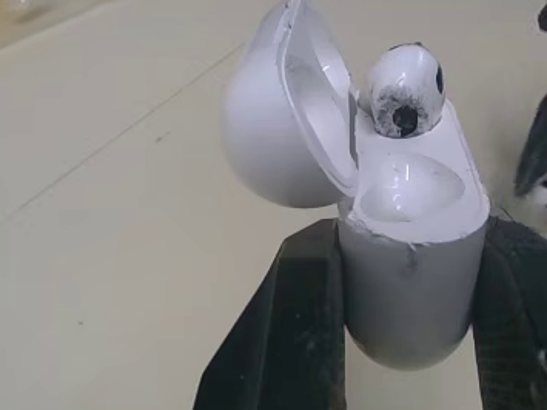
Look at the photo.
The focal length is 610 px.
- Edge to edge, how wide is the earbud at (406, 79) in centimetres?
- 1.1 cm.
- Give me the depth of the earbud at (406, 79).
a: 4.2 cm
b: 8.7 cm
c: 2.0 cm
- b: 8.7 cm
